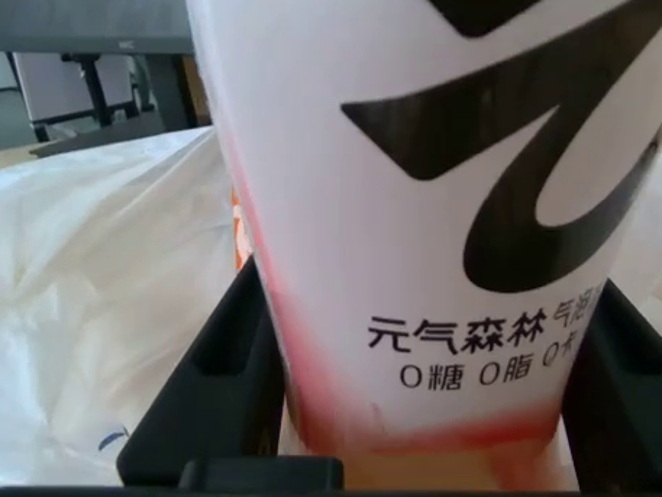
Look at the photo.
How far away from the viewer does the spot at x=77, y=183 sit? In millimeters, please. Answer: Close to 218 mm.
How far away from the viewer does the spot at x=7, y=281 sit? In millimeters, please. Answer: Close to 203 mm.
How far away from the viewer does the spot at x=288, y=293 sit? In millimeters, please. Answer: Close to 68 mm.
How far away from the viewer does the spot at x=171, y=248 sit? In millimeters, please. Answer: Close to 231 mm.
